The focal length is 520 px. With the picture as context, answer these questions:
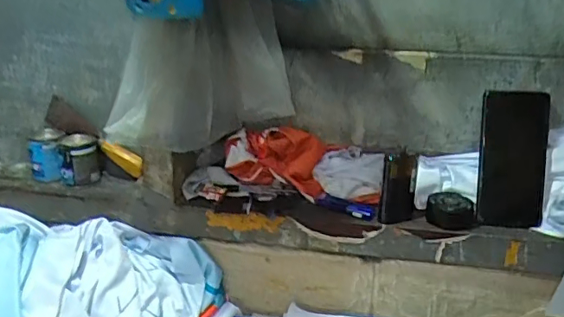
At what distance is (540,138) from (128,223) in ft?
1.919

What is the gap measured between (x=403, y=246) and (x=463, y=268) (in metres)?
0.081

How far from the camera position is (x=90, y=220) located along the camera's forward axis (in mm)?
670

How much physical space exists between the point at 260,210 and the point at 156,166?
5.74 inches

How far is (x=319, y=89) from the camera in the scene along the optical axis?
2.200 ft

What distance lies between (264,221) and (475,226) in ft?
0.862

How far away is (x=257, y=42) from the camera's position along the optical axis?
2.082 feet

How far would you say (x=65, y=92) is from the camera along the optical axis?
72.3 centimetres

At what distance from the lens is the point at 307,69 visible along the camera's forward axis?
651mm

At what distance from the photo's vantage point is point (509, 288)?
25.72 inches

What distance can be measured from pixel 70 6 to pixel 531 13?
0.584m

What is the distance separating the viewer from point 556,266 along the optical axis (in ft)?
2.062

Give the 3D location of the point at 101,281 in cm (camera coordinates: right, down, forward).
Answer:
(-22.3, 15.1, 63.9)

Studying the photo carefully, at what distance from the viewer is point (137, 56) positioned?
1.882 feet

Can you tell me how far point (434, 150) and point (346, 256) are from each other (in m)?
0.187

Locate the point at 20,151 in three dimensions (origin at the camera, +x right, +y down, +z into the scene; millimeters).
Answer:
(-381, -11, 753)

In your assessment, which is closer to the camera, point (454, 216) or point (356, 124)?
point (454, 216)

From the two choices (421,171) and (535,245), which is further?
(421,171)

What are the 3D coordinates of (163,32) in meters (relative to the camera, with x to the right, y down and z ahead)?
(-0.128, -0.136, 0.559)

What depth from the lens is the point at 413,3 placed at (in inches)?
21.15
